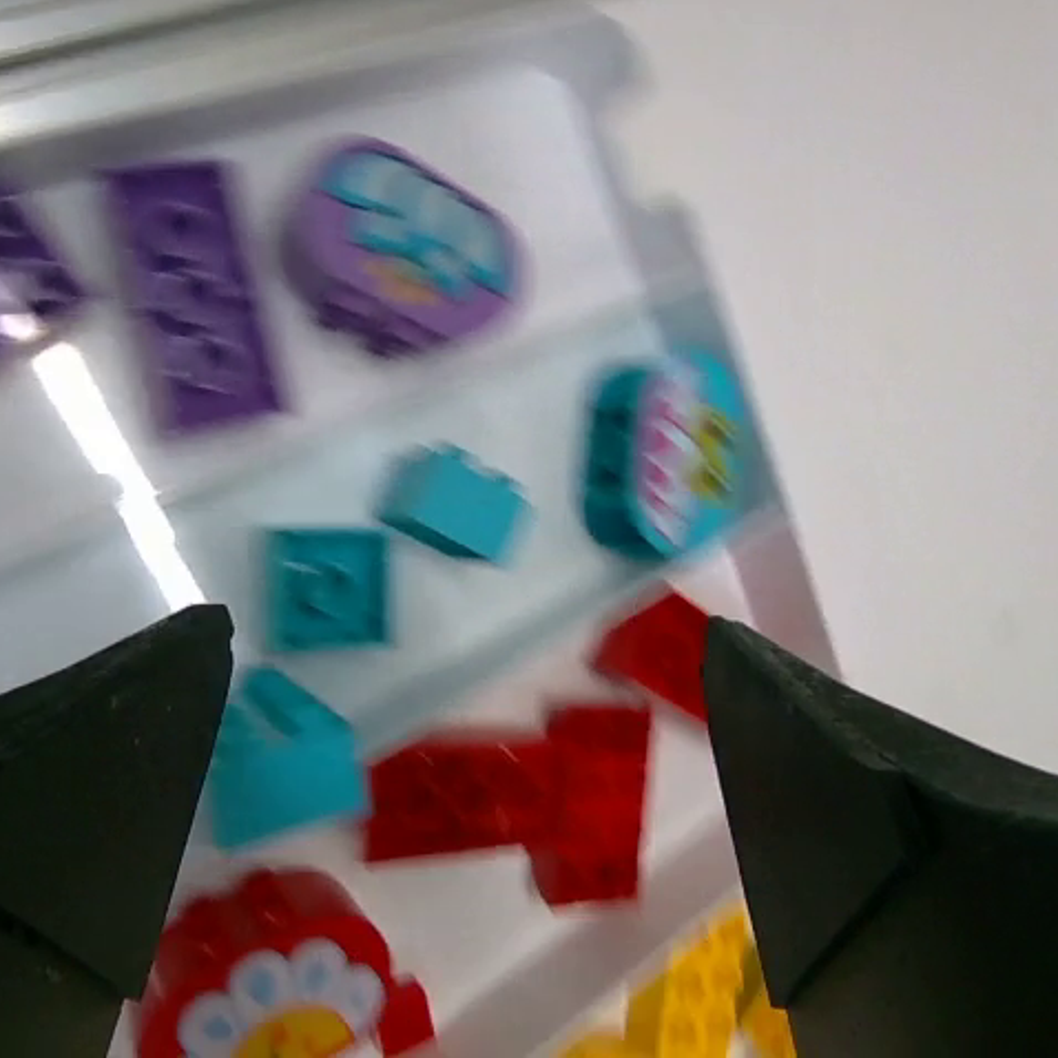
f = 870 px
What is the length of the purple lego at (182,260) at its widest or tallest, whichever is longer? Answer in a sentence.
Physically, the purple lego at (182,260) is about 6.0 centimeters in length.

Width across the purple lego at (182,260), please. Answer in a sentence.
The breadth of the purple lego at (182,260) is about 2.8 centimeters.

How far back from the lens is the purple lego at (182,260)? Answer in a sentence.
The purple lego at (182,260) is at a depth of 20.4 centimeters.

